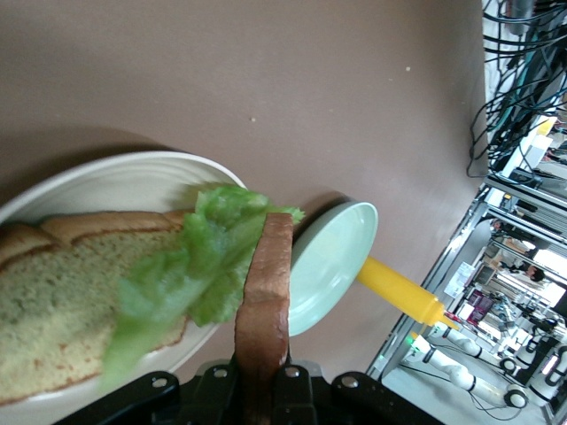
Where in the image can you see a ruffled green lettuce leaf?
(190,279)
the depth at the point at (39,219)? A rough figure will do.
Roughly 163 mm
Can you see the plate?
Yes
